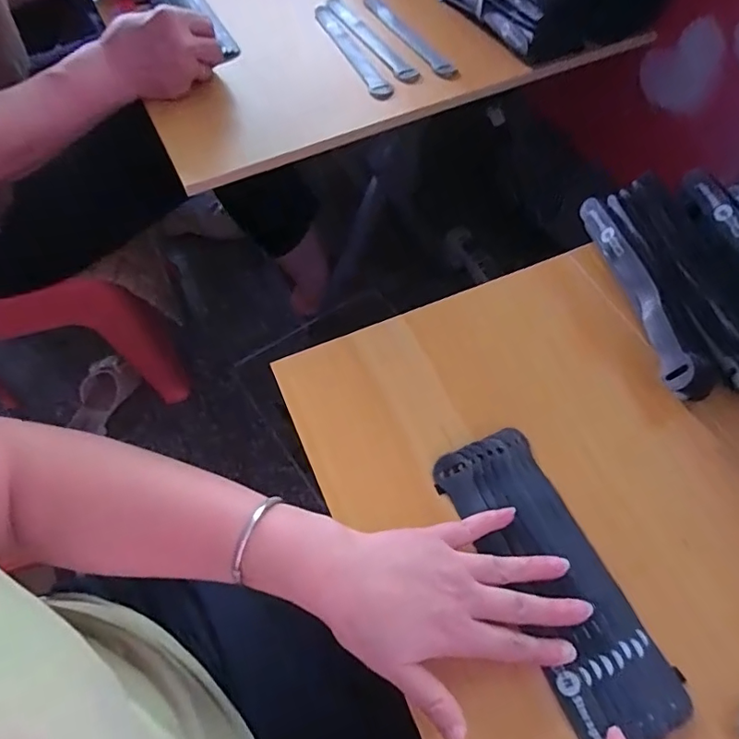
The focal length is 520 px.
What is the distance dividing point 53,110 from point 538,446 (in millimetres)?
616

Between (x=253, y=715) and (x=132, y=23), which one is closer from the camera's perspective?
(x=253, y=715)

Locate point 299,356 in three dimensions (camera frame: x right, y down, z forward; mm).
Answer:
(-60, -11, 442)

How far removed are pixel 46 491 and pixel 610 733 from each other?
35.7 cm

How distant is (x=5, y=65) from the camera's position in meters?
0.643

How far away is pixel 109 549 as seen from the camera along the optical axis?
31.7cm

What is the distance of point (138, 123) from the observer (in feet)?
2.000

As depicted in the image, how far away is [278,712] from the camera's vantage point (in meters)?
0.403

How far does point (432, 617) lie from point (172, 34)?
61.8 cm

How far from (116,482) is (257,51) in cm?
112.8

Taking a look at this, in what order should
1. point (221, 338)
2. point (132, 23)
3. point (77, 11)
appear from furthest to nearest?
point (221, 338)
point (77, 11)
point (132, 23)

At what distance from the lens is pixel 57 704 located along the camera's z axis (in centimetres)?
20.5

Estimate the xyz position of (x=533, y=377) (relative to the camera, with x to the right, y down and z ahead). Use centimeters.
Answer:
(14.8, 0.8, 46.2)

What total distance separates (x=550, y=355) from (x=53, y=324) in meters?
0.740

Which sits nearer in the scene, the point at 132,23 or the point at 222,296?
the point at 132,23

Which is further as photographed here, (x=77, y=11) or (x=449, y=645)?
(x=77, y=11)

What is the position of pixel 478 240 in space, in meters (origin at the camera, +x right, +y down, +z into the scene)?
(0.249, -0.294, 1.184)

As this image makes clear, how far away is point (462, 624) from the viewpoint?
298mm

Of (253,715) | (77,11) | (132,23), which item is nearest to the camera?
(253,715)

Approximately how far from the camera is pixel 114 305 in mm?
801

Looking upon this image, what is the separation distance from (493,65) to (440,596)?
2.900ft

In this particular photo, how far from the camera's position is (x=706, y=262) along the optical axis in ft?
1.441

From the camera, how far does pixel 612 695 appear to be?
0.302 metres
